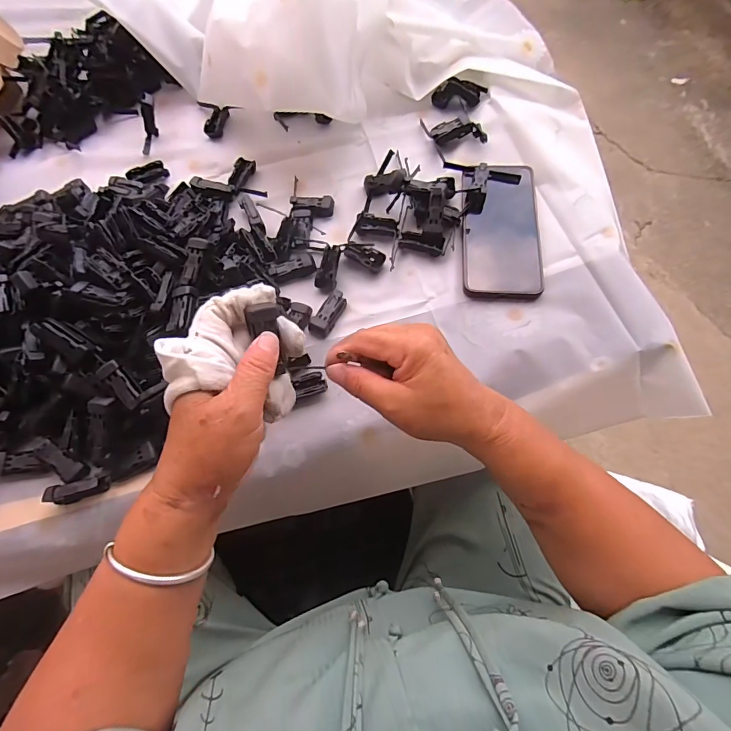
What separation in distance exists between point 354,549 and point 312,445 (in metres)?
0.187

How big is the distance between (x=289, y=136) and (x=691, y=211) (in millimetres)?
1136

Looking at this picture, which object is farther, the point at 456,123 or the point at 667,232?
the point at 667,232

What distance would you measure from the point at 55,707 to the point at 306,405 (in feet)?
0.790

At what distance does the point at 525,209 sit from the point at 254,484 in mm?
396

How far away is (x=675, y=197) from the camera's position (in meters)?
1.120

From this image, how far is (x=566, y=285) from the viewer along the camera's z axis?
0.415 meters

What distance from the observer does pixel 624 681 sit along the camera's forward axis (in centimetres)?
20.6

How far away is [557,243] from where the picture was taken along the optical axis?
43.0 centimetres

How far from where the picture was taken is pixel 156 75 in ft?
1.809

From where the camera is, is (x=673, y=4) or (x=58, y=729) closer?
(x=58, y=729)

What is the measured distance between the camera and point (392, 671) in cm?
24.3

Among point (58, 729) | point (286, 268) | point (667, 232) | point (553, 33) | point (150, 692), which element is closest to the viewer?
point (58, 729)

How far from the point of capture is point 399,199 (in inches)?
17.70

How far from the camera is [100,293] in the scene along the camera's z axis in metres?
0.370

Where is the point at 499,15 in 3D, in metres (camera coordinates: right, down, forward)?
(0.164, -0.431, 0.501)

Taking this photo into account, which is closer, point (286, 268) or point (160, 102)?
point (286, 268)

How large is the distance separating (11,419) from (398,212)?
419mm

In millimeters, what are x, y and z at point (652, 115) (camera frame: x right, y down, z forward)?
(834, -729, 1209)

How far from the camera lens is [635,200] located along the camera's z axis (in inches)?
44.62

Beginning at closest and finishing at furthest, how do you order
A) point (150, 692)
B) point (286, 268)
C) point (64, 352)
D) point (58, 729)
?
point (58, 729)
point (150, 692)
point (64, 352)
point (286, 268)

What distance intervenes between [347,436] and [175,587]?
0.170 meters

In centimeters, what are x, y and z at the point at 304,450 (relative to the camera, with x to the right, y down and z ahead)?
(-5.6, 7.6, 37.5)
